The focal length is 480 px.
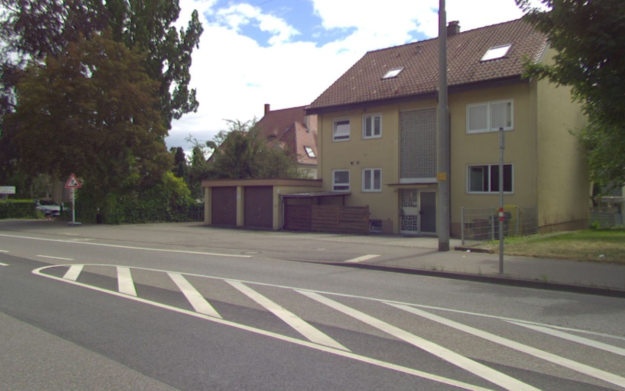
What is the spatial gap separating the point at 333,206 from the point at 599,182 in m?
16.1

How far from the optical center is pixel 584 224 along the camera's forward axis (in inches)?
1068

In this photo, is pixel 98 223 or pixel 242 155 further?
pixel 242 155

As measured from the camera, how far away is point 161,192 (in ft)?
95.5

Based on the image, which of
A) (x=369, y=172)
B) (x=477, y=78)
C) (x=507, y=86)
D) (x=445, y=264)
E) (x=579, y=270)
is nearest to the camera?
(x=579, y=270)

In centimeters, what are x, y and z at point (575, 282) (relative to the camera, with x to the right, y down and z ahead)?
(523, 167, 983)

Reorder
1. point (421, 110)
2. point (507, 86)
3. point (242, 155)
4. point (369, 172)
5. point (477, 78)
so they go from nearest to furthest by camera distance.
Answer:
point (507, 86) < point (477, 78) < point (421, 110) < point (369, 172) < point (242, 155)

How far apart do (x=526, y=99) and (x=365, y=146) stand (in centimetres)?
778

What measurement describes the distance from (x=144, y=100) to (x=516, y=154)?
2051 centimetres

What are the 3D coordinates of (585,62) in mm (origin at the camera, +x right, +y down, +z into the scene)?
(6822, -3245, 12203)

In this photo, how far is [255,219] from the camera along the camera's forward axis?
25.5 m

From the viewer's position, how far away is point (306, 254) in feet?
48.4

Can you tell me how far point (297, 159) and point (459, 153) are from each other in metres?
26.8

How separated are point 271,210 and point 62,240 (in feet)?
32.8

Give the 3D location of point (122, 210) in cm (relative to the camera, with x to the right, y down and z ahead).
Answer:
(-1078, 82, 2676)

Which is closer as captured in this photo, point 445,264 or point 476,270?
point 476,270

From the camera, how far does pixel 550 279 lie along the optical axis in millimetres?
9883

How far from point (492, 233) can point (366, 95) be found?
11.8 metres

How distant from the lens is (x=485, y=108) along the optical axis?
2160cm

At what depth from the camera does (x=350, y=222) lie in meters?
21.8

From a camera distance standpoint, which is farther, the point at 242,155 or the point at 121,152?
the point at 242,155

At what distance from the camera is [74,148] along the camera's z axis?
84.2ft

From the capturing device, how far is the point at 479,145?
21.7 meters
